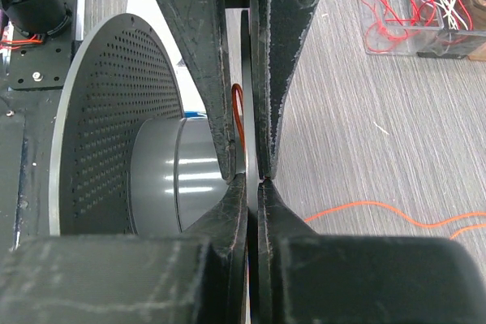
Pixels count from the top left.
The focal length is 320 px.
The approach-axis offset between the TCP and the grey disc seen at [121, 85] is 3.7 centimeters.
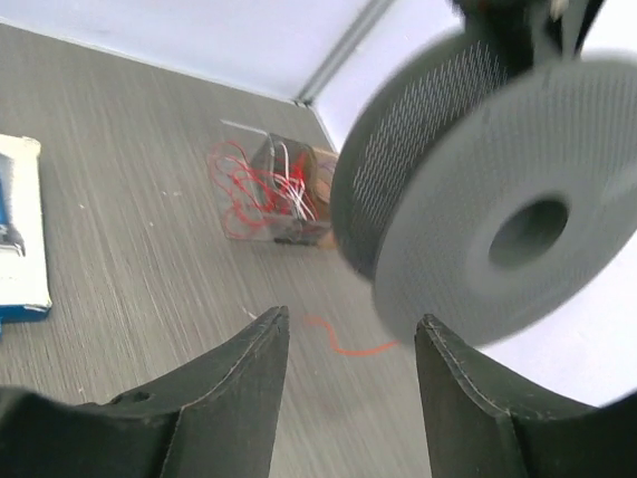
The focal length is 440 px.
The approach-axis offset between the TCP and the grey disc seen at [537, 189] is 9.3 centimeters.
